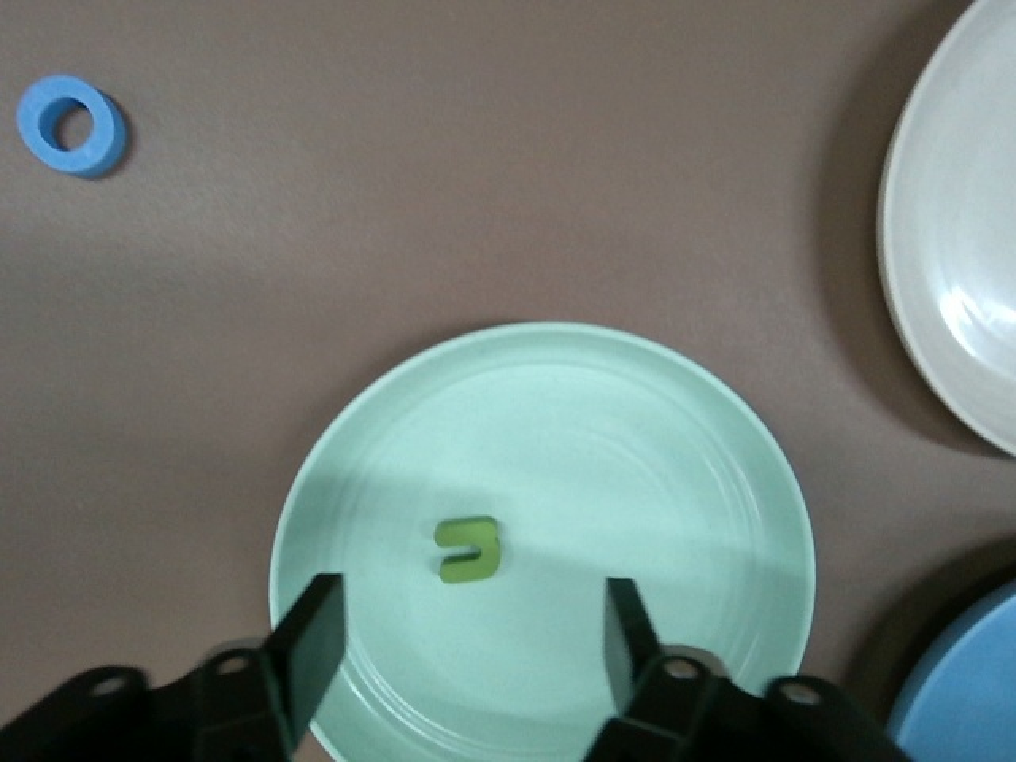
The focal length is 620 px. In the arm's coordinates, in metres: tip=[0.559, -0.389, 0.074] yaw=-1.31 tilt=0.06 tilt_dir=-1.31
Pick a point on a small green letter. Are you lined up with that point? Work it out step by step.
Small green letter: pixel (489, 550)
Going straight down, the gripper lands at: (475, 537)
Offset right in the picture ≈ 0.006 m
Offset up in the picture ≈ -0.006 m
Picture right, in the arm's axes = (cos(yaw), sin(yaw)) = (cos(-1.31), sin(-1.31)) = (0.258, -0.966)
Picture up, in the arm's axes = (-sin(yaw), cos(yaw)) = (0.966, 0.258)
Move = offset right · picture right + offset up · picture up = 0.006 · (0.258, -0.966) + (-0.006) · (0.966, 0.258) = (-0.004, -0.007) m
Target = tip + move = (0.559, -0.389) + (-0.004, -0.007) = (0.555, -0.396) m
Length of the move = √((-0.004)² + (-0.007)²) = 0.008 m
Lined up (within 0.02 m)? 0.008 < 0.02, so yes
